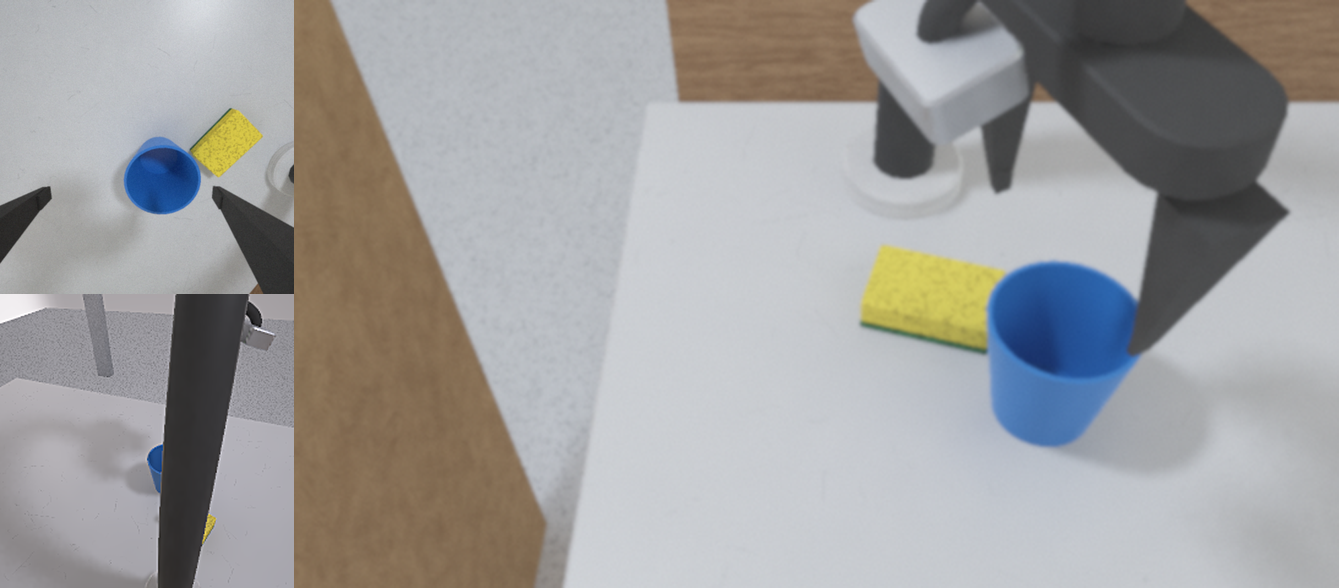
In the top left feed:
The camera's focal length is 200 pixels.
How far from the tips of my gripper is the sponge at (225,142)? Roughly is fine. Reply in plain English.
Something like 7 inches.

how far is the cup at (161,177) away from the gripper tips
Roughly is fine. Reply in plain English.
Close to 7 inches.

